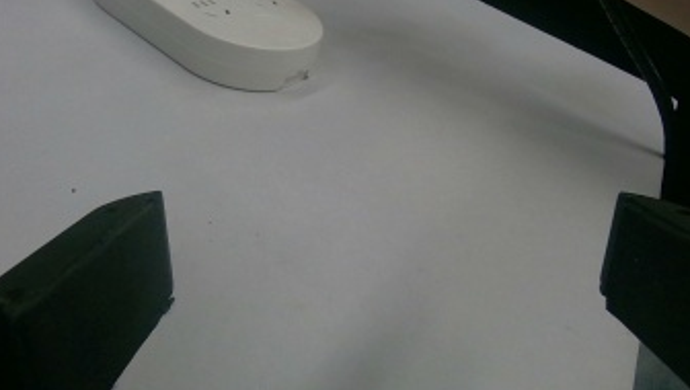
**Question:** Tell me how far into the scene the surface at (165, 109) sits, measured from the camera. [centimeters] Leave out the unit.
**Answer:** 23.8

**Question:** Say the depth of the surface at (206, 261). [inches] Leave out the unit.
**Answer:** 7.1

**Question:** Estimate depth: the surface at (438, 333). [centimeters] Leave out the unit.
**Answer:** 18.7

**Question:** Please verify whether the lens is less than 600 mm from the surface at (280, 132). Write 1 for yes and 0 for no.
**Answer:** 1

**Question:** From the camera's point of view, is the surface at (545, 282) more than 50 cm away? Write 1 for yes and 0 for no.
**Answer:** 0

